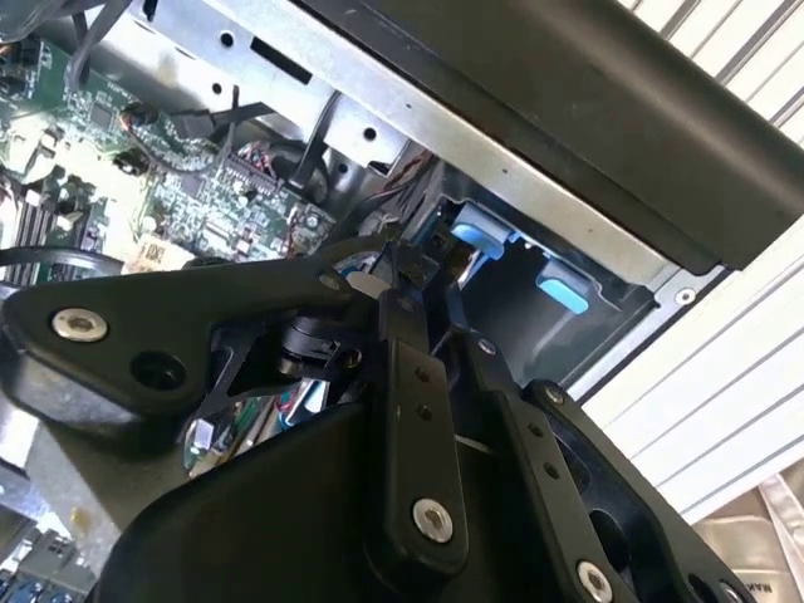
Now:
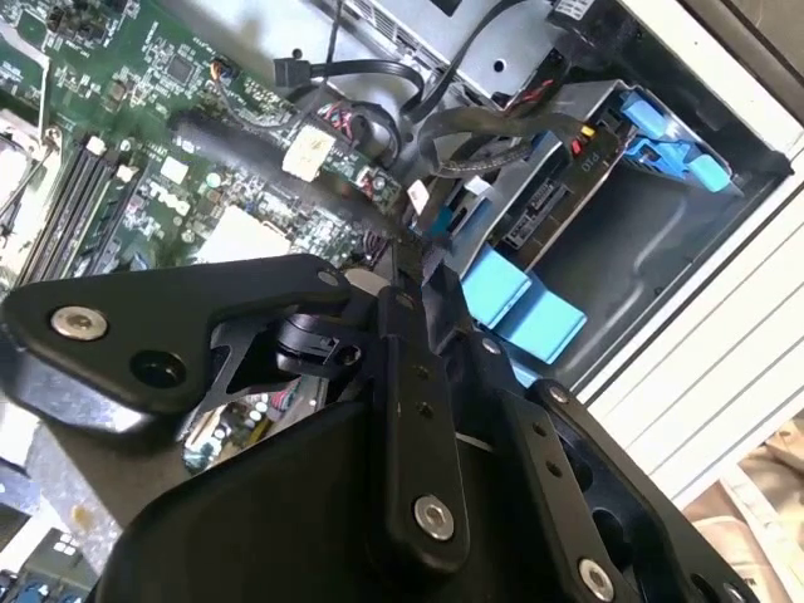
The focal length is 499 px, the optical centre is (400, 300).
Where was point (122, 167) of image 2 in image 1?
[61, 216]
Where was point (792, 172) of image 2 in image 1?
[657, 305]
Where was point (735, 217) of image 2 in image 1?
[605, 339]
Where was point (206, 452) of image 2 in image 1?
[193, 459]
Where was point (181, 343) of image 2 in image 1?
on the gripper
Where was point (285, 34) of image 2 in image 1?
[201, 69]
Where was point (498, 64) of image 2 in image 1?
[369, 131]
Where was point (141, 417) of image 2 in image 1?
on the gripper
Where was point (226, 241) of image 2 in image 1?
hidden
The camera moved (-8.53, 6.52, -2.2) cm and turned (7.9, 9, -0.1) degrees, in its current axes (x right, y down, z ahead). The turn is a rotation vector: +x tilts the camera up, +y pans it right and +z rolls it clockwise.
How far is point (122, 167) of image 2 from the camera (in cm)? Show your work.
Match in image 1: (61, 216)
Lens distortion: small
Corrected for the turn = (61, 216) rotated by (-7.9, -9, 0.1) degrees = (-62, 279)
Disparity in x = -62 - 122 = -184 px
Pixels from centre = -62 - 400 = -462 px
Depth = (focal length * move right - pixels from centre * move ahead) / disparity = (499 * (-8.53) - (-462) * (-2.2)) / (-184) = (-4256.47 - 1016.4) / (-184) = -5272.87 / (-184) = 28.7 cm
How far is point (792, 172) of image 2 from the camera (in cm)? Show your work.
Match in image 1: (657, 305)
Lens distortion: small
Corrected for the turn = (657, 305) rotated by (-7.9, -9, 0.1) degrees = (567, 372)
Disparity in x = 567 - 792 = -225 px
Pixels from centre = 567 - 400 = 167 px
Depth = (focal length * move right - pixels from centre * move ahead) / disparity = (499 * (-8.53) - 167 * (-2.2)) / (-225) = (-4256.47 - (-367.4)) / (-225) = -3889.07 / (-225) = 17.3 cm
